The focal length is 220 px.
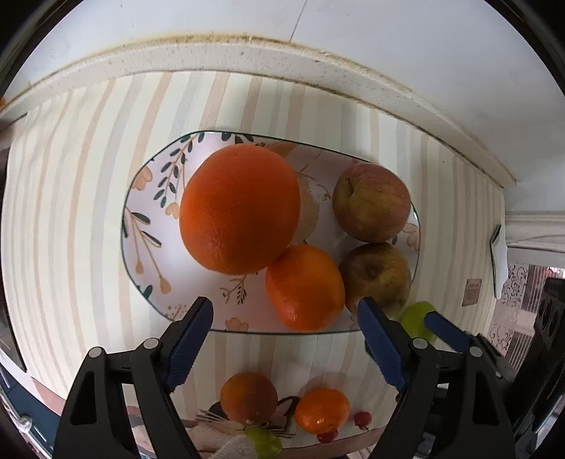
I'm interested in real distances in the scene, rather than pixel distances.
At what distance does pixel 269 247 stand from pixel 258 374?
13.8cm

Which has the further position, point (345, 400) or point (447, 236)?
point (447, 236)

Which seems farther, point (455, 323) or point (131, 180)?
point (455, 323)

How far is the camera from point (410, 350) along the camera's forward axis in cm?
6.8

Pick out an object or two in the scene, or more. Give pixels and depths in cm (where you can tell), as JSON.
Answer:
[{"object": "striped worktop", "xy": [70, 211]}, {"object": "leaf-patterned plate", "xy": [141, 226], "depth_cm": 15.1}, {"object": "smaller orange", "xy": [305, 288], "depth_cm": 13.3}]

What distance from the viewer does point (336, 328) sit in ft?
0.604

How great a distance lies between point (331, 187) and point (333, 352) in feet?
0.576

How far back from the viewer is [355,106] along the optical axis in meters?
0.207

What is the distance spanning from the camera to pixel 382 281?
0.490 feet

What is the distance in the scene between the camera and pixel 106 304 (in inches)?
6.30

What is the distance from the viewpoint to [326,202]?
0.642ft

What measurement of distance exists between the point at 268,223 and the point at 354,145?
0.506ft

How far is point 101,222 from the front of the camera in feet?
0.513

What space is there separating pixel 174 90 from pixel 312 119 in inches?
5.91

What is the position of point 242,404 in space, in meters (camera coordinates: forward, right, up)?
(0.145, -0.036, -0.142)

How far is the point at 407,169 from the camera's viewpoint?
226 mm

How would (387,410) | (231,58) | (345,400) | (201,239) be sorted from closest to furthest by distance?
(201,239), (231,58), (345,400), (387,410)

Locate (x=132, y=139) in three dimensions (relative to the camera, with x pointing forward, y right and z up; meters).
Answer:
(0.159, -0.150, 0.099)
